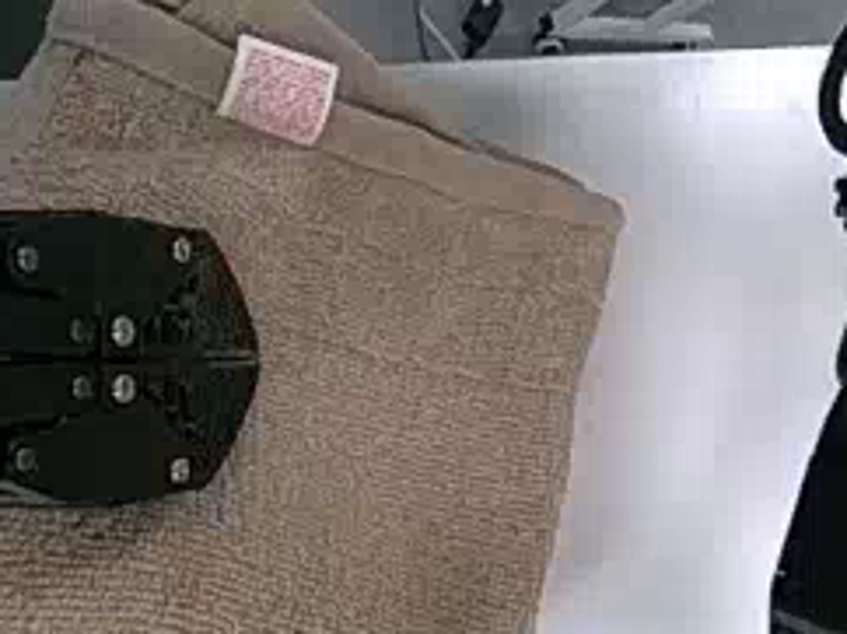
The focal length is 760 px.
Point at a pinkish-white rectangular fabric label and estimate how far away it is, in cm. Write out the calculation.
Location: (281, 92)
Endpoints: (229, 74), (329, 107)
Span in pixels = √((329 − 229)² + (107 − 74)²) = 105 px
Real span ≈ 2.9 cm
Depth = focal length × real span / span in pixels = 760 × 2.9 / 105 = 21.0 cm
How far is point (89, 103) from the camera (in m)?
0.206
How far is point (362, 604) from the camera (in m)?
0.209
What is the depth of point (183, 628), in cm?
18.2
